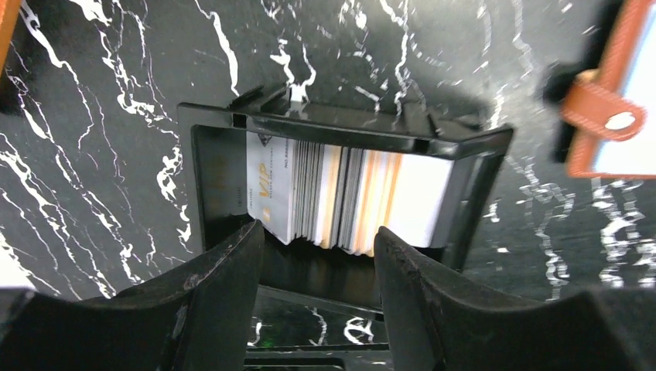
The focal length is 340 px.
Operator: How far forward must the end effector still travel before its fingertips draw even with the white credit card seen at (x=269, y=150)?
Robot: Looks like 8.6 centimetres.
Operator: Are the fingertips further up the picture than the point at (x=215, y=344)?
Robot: Yes.
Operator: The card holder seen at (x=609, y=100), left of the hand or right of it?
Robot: Pretty sure it's right.
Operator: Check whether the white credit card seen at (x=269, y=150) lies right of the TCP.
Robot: no
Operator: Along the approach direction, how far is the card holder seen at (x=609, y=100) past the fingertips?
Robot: 6.6 centimetres from the fingertips.
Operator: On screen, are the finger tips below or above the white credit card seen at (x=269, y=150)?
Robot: The finger tips appear below the white credit card seen at (x=269, y=150) in the image.
